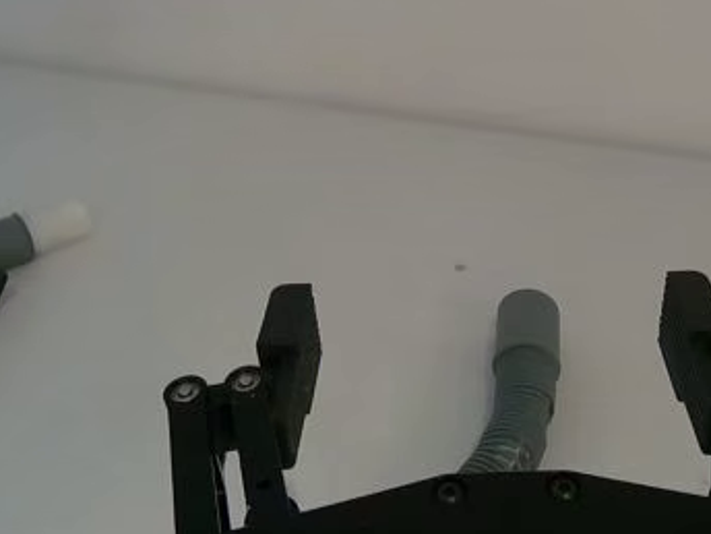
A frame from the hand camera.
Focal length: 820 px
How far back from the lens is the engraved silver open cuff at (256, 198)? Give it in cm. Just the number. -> no engraved silver open cuff visible
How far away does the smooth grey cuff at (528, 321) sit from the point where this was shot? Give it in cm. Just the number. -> 32.2
